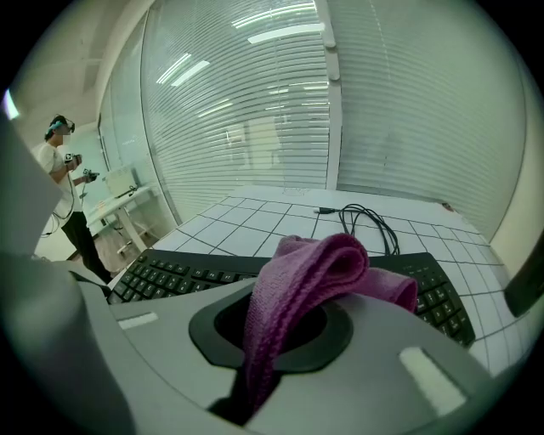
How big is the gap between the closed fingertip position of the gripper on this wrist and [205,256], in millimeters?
96

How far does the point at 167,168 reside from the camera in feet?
2.280

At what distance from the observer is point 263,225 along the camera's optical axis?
252 millimetres

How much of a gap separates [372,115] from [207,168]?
0.694 meters

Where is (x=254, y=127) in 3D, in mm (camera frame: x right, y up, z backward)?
(-64, 314, -405)

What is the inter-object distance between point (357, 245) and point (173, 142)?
89.9 cm

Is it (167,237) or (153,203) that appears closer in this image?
(167,237)

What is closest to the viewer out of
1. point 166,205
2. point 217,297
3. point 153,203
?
point 217,297

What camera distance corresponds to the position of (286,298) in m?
0.060

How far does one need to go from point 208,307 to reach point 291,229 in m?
0.190

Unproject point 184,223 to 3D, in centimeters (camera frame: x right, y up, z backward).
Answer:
(-21.7, -2.3, -27.8)

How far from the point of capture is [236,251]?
19.6 cm

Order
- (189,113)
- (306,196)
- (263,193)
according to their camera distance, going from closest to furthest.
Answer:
(306,196), (263,193), (189,113)

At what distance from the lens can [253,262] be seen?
0.471ft

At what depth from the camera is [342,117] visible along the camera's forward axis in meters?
0.301

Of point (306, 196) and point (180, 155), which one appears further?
point (180, 155)

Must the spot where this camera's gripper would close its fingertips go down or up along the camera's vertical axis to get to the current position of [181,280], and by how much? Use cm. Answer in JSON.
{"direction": "down", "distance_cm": 2.5}

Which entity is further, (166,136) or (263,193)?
(166,136)

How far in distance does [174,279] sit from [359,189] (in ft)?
1.724

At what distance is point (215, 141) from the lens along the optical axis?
0.486 meters

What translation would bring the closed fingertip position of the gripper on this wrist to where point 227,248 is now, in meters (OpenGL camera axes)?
(-0.068, -0.003, -0.095)

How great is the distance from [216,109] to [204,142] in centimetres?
16.0

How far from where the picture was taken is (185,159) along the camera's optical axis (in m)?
0.596

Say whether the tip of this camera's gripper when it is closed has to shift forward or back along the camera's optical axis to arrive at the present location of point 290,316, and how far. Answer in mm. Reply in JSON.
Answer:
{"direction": "back", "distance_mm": 47}

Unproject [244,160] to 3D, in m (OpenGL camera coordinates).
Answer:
(-0.113, 0.220, -0.488)

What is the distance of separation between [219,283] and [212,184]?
1.967 feet

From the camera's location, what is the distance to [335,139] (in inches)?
12.90
